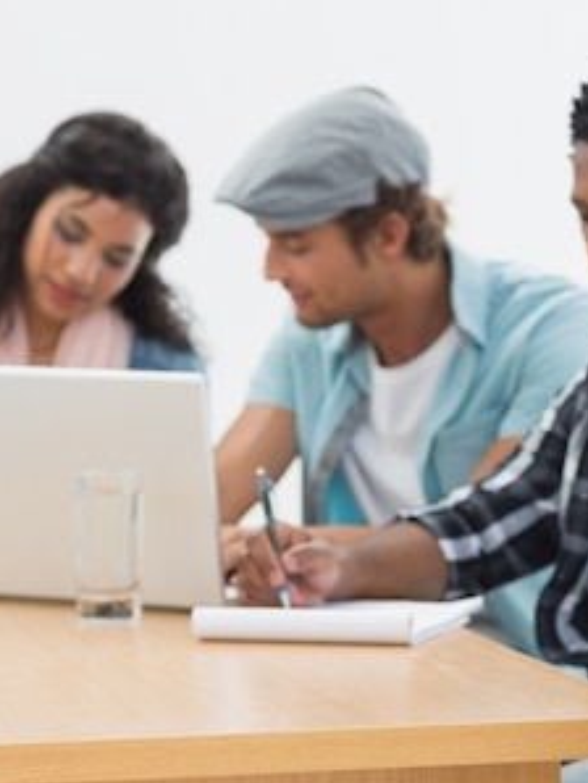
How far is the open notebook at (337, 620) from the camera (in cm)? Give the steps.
Edge pixels: (191, 627), (471, 618)
True size ≈ 30.1 cm
Size in pixels = √((471 - 191)² + (627 - 618)²) = 280 px
Focal length ≈ 2320 px
Depth = focal length × true size / size in pixels = 2320 × 30.1 / 280 = 249.4 cm
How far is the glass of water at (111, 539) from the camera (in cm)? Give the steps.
Edge pixels: (108, 470), (107, 624)
True size ≈ 17.4 cm
Size in pixels = √((108 - 107)² + (624 - 470)²) = 154 px
Depth = focal length × true size / size in pixels = 2320 × 17.4 / 154 = 262.1 cm
